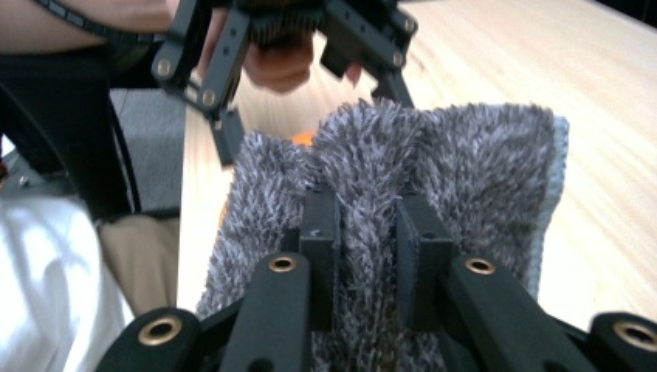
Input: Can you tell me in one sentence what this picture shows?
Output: A black gripper holds a fuzzy grey cloth over a light wooden table, while a person's hand and another black gripper are visible behind it.
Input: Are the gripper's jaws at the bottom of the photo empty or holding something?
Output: They are holding the fuzzy grey fabric, which is bunched up between them.
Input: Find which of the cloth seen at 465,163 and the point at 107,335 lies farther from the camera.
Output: The point at 107,335
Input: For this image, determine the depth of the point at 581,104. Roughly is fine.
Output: 33 cm
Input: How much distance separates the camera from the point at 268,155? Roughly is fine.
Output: 9 cm
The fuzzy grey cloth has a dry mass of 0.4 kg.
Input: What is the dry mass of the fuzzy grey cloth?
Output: The fuzzy grey cloth has a dry mass of 0.4 kg.
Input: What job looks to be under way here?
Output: Handling a fuzzy grey cloth with grippers
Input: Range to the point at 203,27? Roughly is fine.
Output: 16 cm
